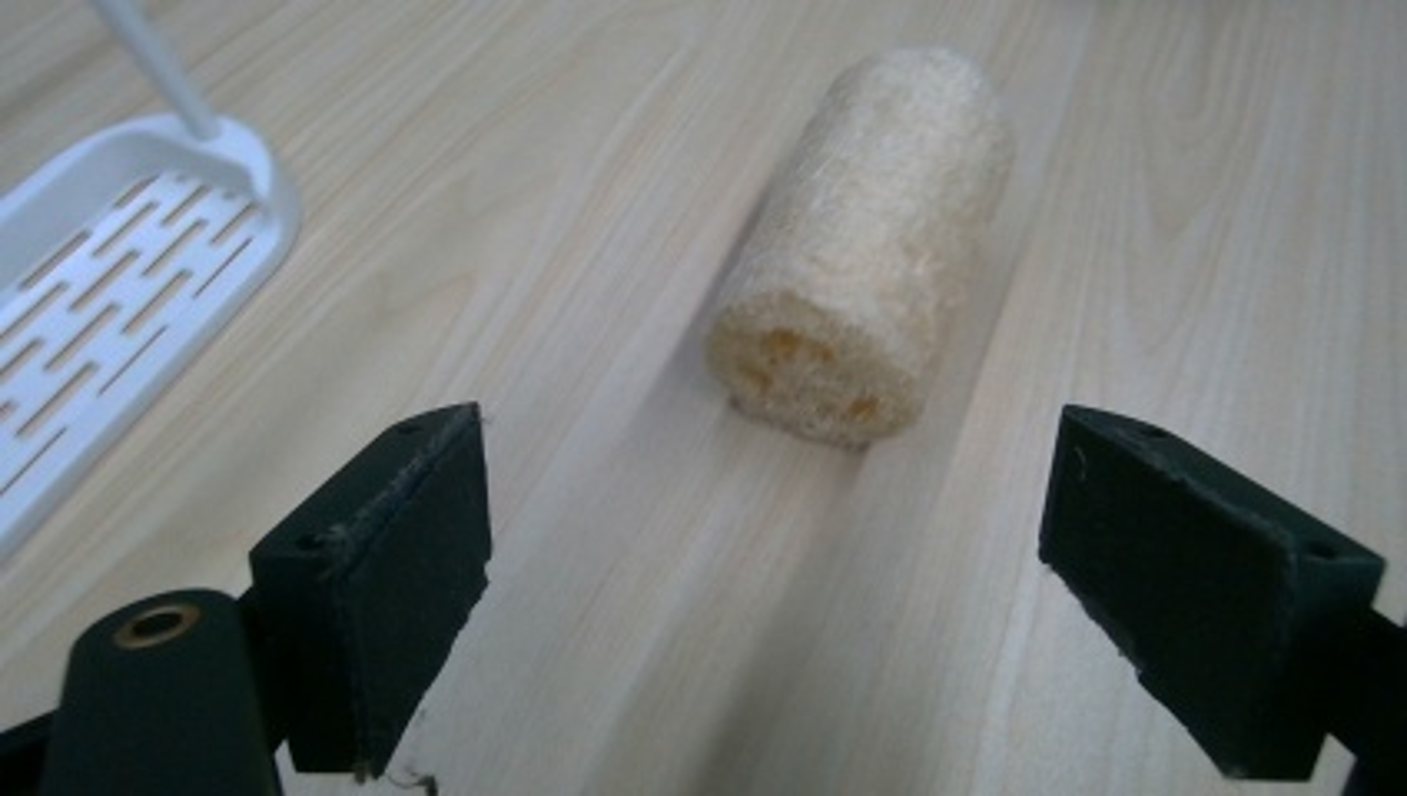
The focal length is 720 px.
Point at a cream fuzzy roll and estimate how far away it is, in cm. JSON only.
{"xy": [841, 290], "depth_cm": 13.1}
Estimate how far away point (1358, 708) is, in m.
0.062
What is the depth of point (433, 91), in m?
0.229
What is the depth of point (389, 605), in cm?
7.0
